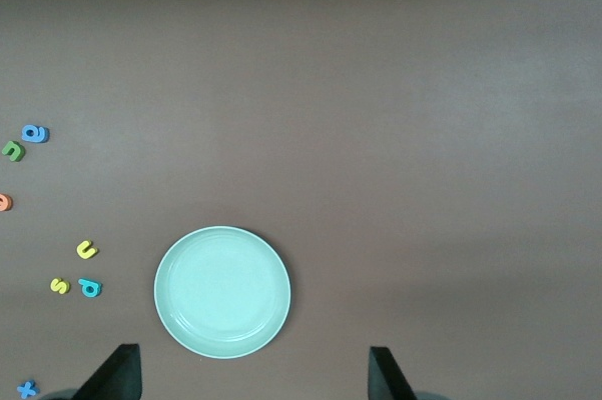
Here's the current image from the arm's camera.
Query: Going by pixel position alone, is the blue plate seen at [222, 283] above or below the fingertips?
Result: Above.
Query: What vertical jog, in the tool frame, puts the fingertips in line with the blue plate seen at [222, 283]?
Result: Down 9.1 cm.
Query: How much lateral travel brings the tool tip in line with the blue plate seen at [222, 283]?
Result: Left 7.6 cm.
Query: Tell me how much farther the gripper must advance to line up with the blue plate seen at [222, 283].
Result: Approximately 40.8 cm.
